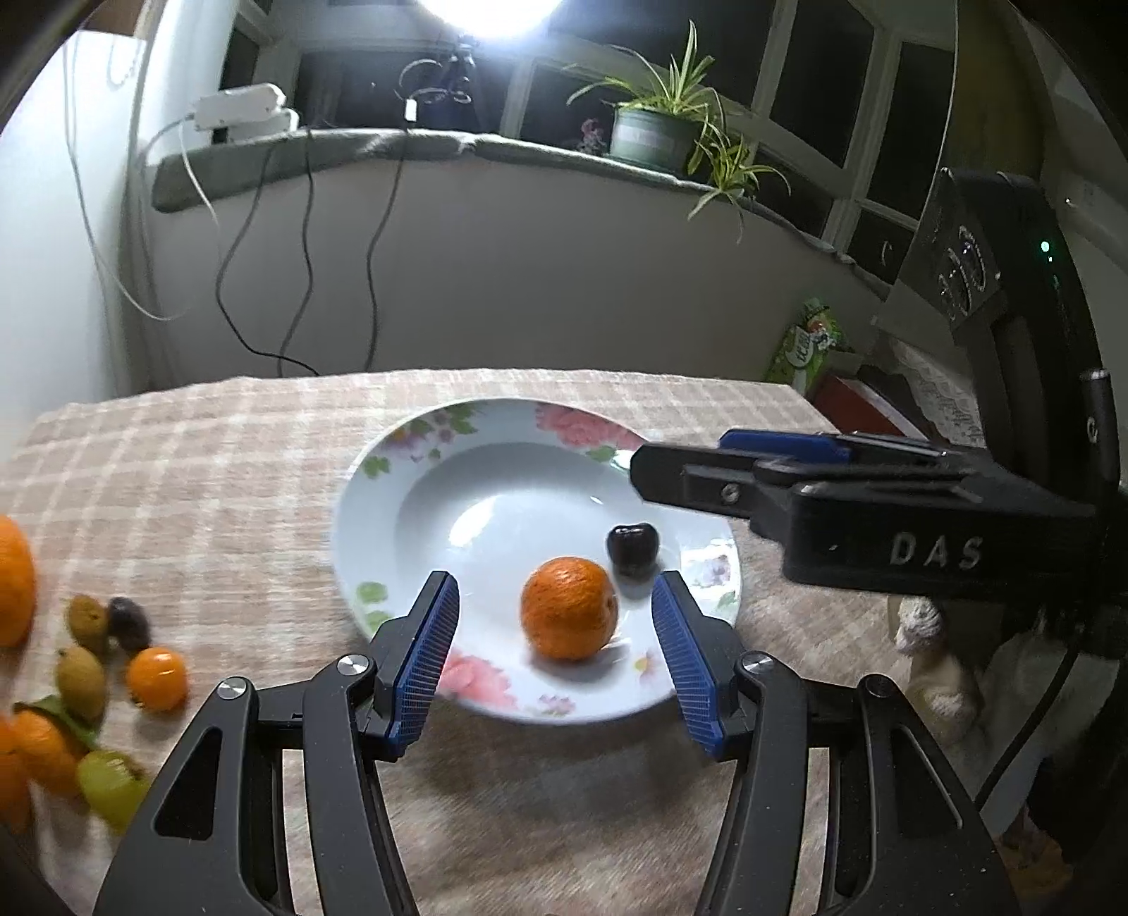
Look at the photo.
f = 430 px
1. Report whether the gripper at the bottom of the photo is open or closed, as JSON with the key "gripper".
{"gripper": "open"}
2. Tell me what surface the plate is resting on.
The plate rests on a table covered with a beige and white checked cloth.
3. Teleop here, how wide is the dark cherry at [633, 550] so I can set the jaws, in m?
0.024 metres.
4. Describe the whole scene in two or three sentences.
A floral-rimmed white plate holding an orange citrus fruit and a small dark fruit sits on a table with a checked cloth, with more fruit off to the left. Black gripper fingers with blue pads reach in from the bottom, and another black device marked DAS is on the right. Behind the table are a low wall with hanging cables, a potted plant on the ledge and dark windows.
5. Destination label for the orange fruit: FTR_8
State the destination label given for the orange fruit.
FTR_8
